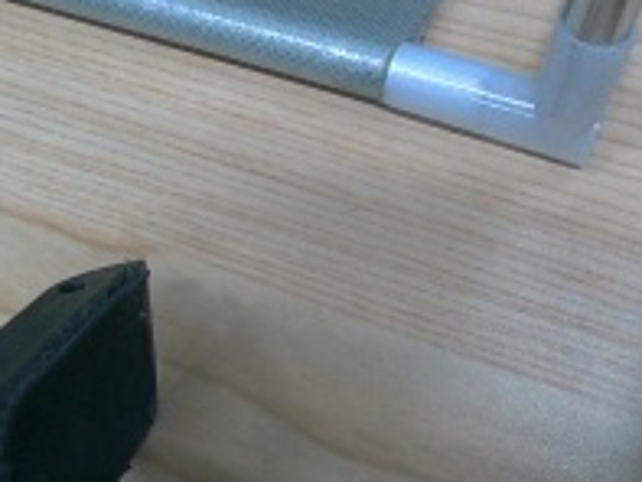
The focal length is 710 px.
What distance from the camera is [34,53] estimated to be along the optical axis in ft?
0.46

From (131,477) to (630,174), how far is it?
0.09 meters

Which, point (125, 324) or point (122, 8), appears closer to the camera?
point (125, 324)

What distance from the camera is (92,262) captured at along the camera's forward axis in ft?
0.39

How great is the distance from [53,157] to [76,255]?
0.02 meters

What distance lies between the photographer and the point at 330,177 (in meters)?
0.12

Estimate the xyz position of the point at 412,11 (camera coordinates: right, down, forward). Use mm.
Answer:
(18, -44, 137)

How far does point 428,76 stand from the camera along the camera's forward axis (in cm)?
12.3

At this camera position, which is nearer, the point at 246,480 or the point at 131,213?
the point at 246,480

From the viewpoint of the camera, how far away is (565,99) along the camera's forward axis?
10.9cm

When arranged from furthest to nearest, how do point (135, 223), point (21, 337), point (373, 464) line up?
1. point (135, 223)
2. point (373, 464)
3. point (21, 337)

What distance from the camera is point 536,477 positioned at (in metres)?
0.10

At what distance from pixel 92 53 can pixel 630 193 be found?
103 millimetres

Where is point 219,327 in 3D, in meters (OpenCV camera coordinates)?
(-0.015, 0.013, 0.110)

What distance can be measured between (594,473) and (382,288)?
4.1 centimetres

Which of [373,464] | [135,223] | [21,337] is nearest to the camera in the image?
[21,337]

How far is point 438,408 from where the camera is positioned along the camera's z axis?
102 millimetres

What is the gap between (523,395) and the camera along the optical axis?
0.10 m

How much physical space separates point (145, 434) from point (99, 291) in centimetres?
2.9

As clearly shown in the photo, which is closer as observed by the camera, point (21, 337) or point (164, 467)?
point (21, 337)

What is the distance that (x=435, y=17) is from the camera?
0.14 m

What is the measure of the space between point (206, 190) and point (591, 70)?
65 millimetres

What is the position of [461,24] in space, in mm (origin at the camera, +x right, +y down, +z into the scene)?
(28, -42, 139)
